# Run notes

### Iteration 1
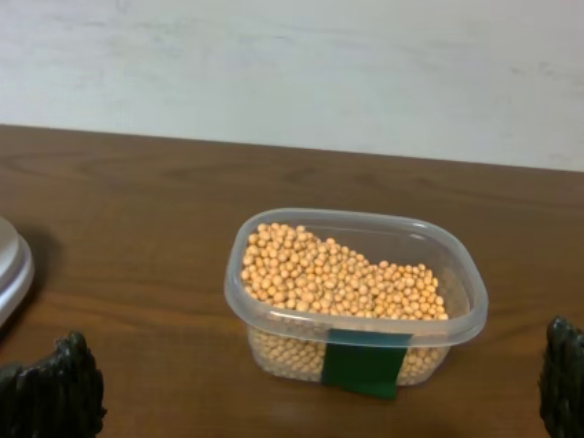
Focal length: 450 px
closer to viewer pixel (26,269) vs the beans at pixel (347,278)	The beans at pixel (347,278).
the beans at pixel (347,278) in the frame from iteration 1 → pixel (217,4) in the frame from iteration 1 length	39.7 centimeters.

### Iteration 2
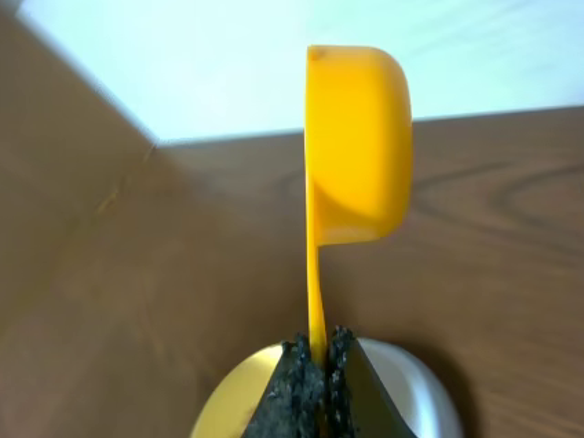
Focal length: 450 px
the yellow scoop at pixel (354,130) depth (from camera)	11.3 centimeters.
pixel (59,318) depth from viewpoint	74.1 centimeters.
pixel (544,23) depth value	33.3 centimeters.
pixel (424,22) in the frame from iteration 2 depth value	39.0 centimeters.
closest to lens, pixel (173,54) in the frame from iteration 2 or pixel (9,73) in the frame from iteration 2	Pixel (173,54) in the frame from iteration 2.
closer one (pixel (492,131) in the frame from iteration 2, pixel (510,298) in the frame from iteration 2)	Pixel (510,298) in the frame from iteration 2.
